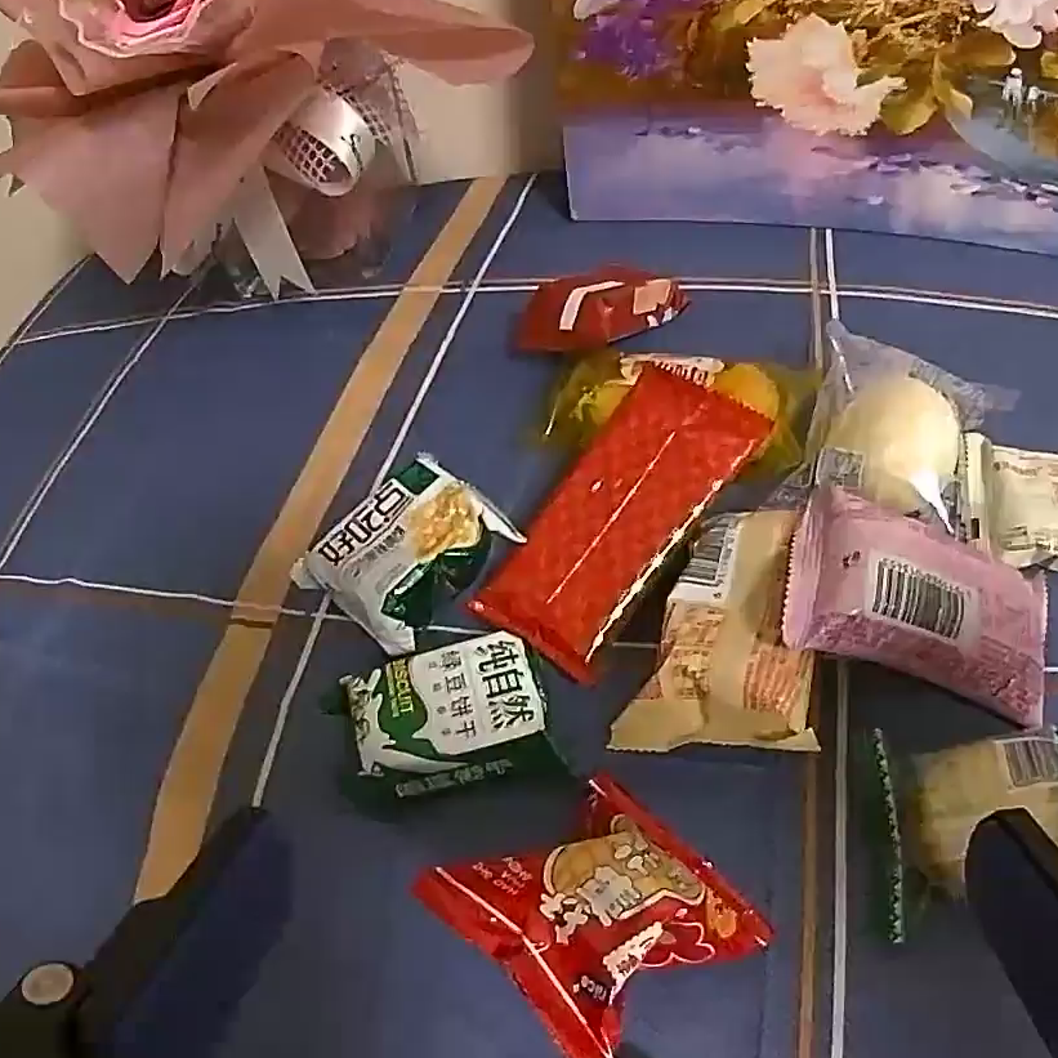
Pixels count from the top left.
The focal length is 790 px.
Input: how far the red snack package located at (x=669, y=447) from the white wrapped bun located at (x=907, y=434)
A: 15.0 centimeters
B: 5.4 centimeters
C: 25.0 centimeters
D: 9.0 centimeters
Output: D
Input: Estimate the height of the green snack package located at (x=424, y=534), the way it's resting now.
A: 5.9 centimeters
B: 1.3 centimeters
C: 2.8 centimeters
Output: C
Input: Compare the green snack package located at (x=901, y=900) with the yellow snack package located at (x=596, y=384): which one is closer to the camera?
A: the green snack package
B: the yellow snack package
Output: A
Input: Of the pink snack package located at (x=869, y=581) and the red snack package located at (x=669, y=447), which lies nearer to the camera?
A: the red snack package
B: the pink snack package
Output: B
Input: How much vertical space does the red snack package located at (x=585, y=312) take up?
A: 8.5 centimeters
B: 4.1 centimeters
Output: B
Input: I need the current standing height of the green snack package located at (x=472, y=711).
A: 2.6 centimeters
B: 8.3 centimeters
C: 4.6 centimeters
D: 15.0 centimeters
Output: A
